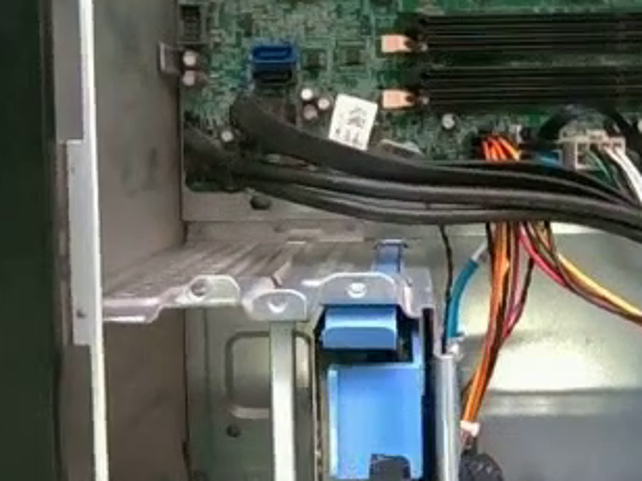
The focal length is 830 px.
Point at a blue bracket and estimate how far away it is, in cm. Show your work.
Location: (374, 392)
Opposite edges: (327, 393), (423, 389)
Span in the image = sqrt((423 - 327)^2 + (393 - 389)^2) = 96 px
True span ≈ 2.2 cm
Depth = focal length * true span / span in the image = 830 * 2.2 / 96 = 19.0 cm
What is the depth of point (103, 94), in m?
0.259
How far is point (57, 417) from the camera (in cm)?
17.5
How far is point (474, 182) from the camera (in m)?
0.263
